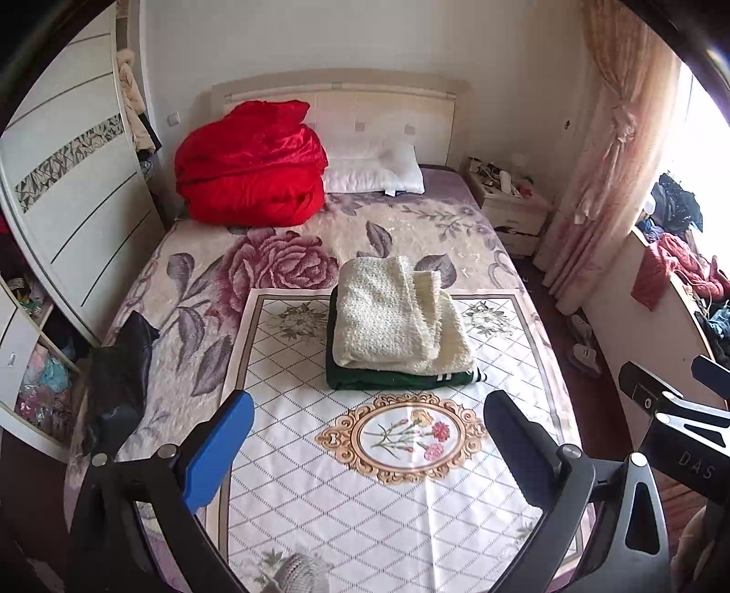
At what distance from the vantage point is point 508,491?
17.28 inches

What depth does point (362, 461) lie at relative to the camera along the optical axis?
1.631ft

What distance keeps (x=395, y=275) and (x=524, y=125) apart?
1.564 meters

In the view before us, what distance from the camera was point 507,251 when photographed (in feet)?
5.389

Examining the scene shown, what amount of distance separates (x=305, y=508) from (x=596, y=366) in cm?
152.3

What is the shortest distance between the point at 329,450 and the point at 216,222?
0.963 meters

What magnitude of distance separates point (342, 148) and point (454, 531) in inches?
62.46

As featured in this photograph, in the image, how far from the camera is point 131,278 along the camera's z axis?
4.085ft

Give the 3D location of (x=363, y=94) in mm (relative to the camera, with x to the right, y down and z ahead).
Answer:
(-13, -1133, 1139)

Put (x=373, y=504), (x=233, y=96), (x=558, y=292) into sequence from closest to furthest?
(x=373, y=504) → (x=233, y=96) → (x=558, y=292)

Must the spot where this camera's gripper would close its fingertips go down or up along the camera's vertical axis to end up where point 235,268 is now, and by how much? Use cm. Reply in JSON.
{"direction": "up", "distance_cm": 17.4}

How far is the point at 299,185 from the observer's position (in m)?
0.930

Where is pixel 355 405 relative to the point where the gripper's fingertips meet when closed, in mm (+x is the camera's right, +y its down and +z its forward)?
(-24, 171, 449)

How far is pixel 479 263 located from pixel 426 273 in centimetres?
37.8

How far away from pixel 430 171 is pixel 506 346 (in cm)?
114.8

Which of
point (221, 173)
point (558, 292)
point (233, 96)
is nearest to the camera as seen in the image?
point (221, 173)

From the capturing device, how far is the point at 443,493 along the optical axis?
452 millimetres

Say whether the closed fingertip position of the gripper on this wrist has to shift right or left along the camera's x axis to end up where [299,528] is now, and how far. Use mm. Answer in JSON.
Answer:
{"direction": "left", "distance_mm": 127}

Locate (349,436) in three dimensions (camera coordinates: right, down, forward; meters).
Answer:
(-0.035, 0.260, 0.533)

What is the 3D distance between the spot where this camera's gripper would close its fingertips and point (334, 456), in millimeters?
456

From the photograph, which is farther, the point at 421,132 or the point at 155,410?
the point at 421,132

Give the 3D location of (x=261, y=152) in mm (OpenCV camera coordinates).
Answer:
(-383, -578, 849)

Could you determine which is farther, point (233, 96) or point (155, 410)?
point (233, 96)

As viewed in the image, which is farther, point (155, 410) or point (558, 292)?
point (558, 292)

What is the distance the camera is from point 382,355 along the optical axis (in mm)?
543

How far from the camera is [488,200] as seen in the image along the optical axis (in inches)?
53.66

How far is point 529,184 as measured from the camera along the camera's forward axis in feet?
4.936
